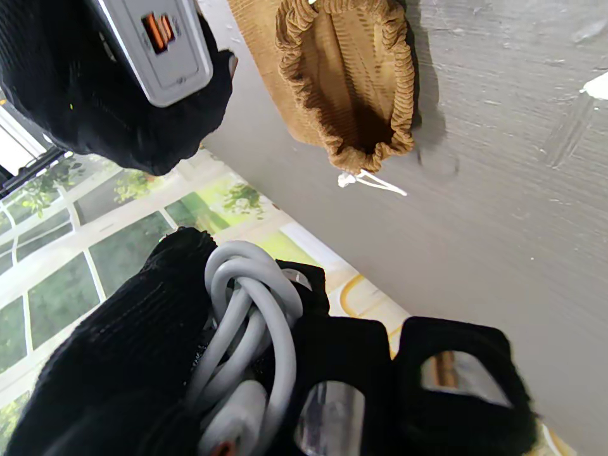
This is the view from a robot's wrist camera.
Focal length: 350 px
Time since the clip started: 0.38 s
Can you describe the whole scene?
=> Black mechanical or gloved fingers hold a coiled white cable in the foreground, and another black hand with a grey panel is at the upper left. An open brown pouch with a white drawstring lies on a grey surface. Behind them is a backdrop with white-framed panes and green foliage.
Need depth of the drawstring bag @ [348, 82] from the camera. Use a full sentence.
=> The drawstring bag @ [348, 82] is at a depth of 301 millimetres.
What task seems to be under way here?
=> Putting a cable into a bag.
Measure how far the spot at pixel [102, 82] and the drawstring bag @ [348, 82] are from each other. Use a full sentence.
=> The distance from the spot at pixel [102, 82] to the drawstring bag @ [348, 82] is 214 millimetres.
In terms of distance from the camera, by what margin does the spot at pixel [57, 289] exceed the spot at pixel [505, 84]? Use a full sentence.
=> The extra depth of the spot at pixel [57, 289] over the spot at pixel [505, 84] is 454 millimetres.
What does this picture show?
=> A gripper or robot hand with black fingers holds a bundled white cable near an open brown drawstring bag on a grey surface.
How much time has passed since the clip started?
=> 0.38 s have passed since the clip started.
